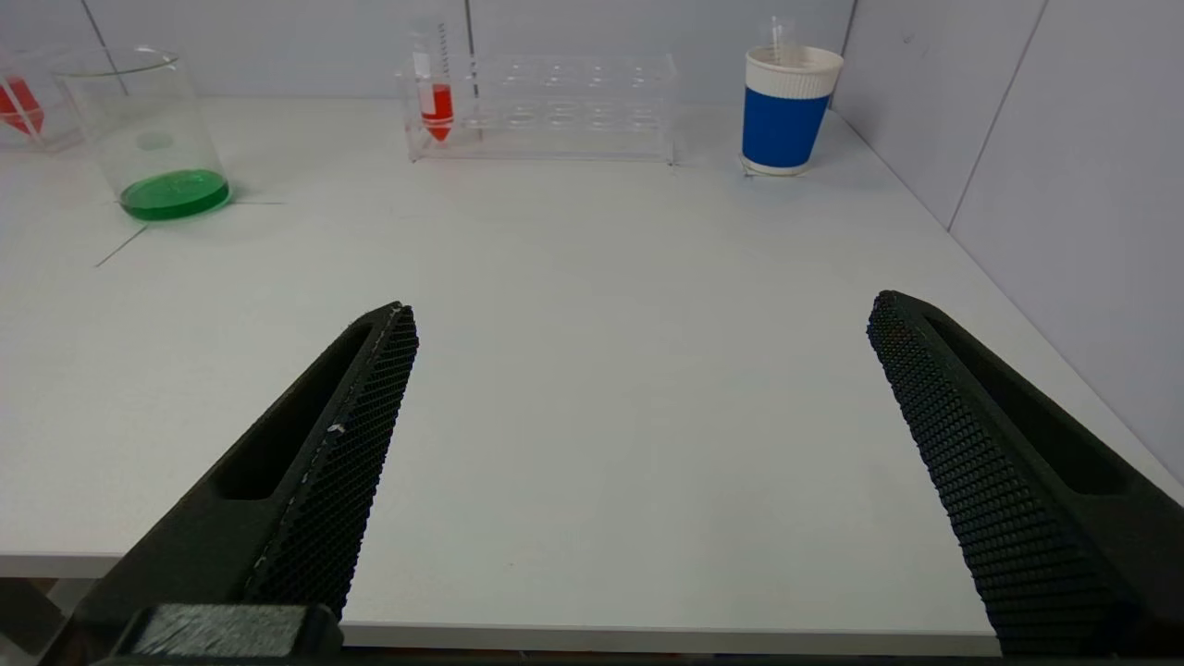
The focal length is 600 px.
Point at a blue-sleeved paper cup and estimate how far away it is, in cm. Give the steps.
Pixel: (787, 95)
Opposite edges: (788, 175), (794, 66)
Span in pixels = √((794 − 788)² + (175 − 66)²) = 109 px
Actual span ≈ 8.9 cm
Depth = focal length × actual span ÷ span in pixels = 600 × 8.9 ÷ 109 = 49.0 cm
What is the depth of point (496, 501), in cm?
25.8
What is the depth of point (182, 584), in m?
0.065
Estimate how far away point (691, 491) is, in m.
0.263
